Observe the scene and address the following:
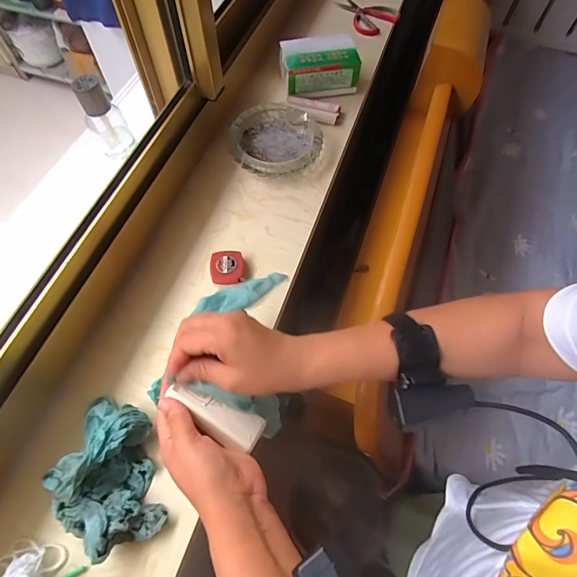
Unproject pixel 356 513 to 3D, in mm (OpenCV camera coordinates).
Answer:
(201, 677, 1142)

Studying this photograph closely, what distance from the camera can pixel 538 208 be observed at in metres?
1.221

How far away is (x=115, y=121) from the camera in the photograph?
0.611 m

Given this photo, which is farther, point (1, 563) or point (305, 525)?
point (305, 525)

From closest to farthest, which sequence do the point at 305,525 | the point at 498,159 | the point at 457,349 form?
the point at 457,349
the point at 305,525
the point at 498,159

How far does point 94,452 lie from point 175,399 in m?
0.123

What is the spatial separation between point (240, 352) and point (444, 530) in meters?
0.339

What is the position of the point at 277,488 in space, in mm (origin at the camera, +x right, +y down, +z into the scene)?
(-37, 619, 1155)

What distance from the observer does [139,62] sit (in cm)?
51.8

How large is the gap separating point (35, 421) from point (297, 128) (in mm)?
593

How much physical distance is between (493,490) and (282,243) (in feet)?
1.323

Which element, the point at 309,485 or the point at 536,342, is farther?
the point at 309,485

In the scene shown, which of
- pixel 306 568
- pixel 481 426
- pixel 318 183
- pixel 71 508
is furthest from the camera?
pixel 481 426

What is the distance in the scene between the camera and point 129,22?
47.3 centimetres

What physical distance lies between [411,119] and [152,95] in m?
0.638

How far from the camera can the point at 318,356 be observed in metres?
0.338

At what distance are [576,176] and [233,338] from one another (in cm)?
152.8

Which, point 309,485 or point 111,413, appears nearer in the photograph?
point 111,413

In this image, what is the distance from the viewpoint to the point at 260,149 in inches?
24.54

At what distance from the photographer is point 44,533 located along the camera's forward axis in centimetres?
38.2

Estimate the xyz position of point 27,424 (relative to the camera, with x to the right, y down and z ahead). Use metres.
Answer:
(-0.328, 0.170, 0.447)

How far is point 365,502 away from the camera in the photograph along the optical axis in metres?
1.157

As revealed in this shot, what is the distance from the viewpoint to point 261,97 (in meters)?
0.734
